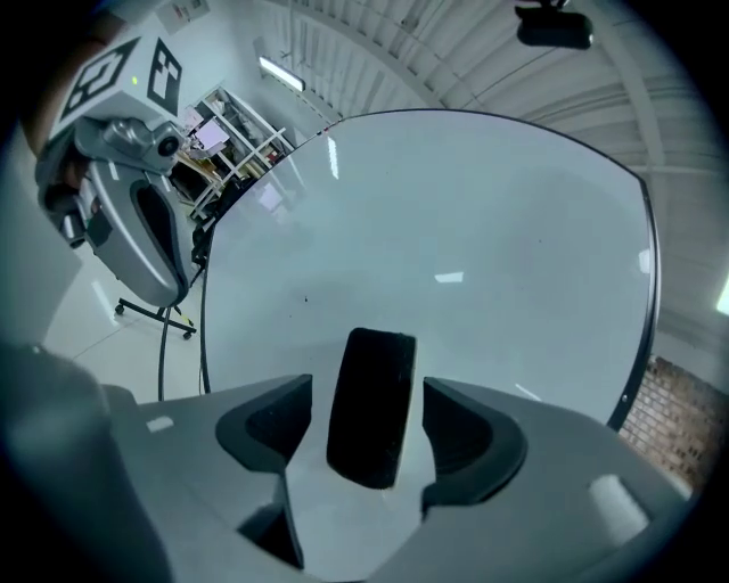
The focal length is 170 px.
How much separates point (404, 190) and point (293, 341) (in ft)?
0.837

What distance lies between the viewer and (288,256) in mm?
257

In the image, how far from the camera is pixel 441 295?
0.487ft

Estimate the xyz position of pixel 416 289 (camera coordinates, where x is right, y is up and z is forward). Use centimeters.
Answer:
(4.7, 0.2, 15.9)

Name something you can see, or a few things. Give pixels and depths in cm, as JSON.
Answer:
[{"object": "whiteboard", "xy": [478, 262], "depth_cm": 14.8}, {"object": "single eraser", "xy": [371, 403], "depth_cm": 9.5}]

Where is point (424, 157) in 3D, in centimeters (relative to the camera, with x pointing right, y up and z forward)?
(10.6, 24.7, 26.2)

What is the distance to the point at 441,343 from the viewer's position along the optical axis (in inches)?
5.16

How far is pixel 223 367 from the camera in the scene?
0.209m

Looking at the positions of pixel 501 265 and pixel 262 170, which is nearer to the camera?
pixel 501 265

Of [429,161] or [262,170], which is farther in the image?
[262,170]

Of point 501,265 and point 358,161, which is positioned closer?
point 501,265

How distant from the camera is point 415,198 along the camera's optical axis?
21.7cm

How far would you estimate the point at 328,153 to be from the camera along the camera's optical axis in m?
0.453

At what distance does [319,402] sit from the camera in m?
0.142

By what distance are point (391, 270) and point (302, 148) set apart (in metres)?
0.874

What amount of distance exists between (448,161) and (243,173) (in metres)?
3.036

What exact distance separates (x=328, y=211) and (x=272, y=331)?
0.211m

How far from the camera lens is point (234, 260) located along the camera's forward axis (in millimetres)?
347
